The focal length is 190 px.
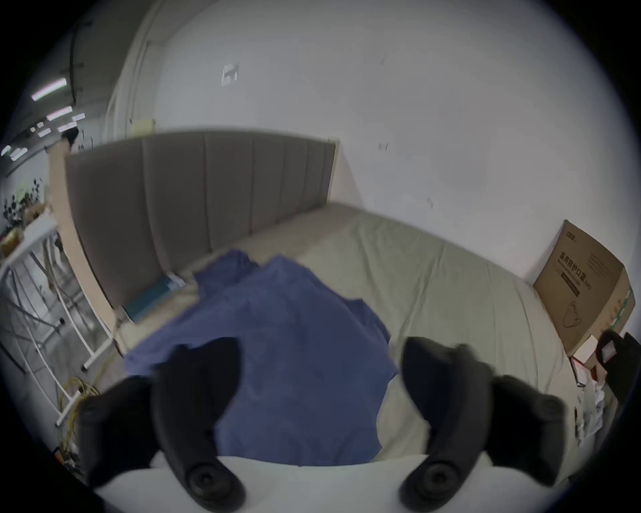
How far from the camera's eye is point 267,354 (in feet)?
0.920

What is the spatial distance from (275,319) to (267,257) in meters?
0.223

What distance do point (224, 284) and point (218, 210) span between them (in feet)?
0.698

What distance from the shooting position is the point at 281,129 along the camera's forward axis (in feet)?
3.577

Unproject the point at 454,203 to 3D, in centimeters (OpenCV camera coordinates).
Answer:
(72.1, -29.1, 83.4)

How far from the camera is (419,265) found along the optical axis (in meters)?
0.614

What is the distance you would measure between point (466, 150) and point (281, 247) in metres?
1.016

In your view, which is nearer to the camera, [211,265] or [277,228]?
[211,265]

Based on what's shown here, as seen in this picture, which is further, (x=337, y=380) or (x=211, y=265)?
(x=211, y=265)

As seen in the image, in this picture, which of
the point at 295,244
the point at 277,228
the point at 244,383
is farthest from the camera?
the point at 277,228

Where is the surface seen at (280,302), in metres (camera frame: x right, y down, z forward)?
(-0.082, 0.092, 0.375)

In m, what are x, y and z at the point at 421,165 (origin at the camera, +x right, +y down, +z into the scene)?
(0.533, -0.488, 0.838)

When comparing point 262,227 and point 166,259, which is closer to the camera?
point 166,259

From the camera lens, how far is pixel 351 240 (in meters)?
0.690

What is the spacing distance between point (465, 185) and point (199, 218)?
3.794 ft

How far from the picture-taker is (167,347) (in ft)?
0.731

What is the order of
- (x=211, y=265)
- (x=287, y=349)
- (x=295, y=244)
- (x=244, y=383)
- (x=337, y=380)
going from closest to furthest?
1. (x=244, y=383)
2. (x=337, y=380)
3. (x=287, y=349)
4. (x=211, y=265)
5. (x=295, y=244)

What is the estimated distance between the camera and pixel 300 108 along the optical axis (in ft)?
3.177

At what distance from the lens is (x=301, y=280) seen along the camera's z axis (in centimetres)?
43.9

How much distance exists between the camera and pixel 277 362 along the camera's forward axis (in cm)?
27.2

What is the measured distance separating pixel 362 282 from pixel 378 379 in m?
0.262

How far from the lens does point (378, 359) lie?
0.980 ft

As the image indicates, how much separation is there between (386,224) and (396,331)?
0.661m
